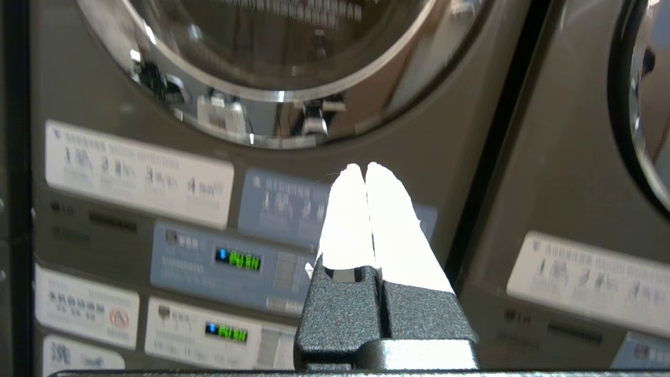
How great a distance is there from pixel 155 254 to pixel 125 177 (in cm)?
12.3

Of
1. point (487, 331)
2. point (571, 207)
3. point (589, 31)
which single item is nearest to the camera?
point (589, 31)

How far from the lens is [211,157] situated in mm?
481

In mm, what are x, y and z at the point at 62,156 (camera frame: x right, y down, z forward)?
(-404, -49, 496)

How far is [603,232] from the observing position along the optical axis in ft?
1.516

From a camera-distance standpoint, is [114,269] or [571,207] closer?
[571,207]

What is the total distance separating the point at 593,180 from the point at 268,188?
43.8 cm

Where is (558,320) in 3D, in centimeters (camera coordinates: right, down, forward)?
(32.4, 19.2, 50.1)

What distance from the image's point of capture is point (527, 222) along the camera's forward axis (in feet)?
1.571

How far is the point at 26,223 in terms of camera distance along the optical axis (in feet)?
1.937

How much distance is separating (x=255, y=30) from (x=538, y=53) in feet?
1.224

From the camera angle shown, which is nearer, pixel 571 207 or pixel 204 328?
pixel 571 207

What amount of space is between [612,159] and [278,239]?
46.1cm

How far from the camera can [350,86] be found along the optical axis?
17.85 inches

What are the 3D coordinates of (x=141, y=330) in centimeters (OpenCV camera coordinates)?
(-32.6, 23.2, 56.2)

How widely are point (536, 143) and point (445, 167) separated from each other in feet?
0.407

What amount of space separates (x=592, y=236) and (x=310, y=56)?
45.1 centimetres

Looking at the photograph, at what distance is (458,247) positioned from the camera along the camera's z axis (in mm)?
560

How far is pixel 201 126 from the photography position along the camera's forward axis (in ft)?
1.555

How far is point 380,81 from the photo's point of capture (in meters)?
0.452

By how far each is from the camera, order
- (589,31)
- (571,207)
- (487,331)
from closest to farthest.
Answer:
(589,31), (571,207), (487,331)

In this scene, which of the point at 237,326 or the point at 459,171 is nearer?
the point at 459,171

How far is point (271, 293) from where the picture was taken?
1.745 ft
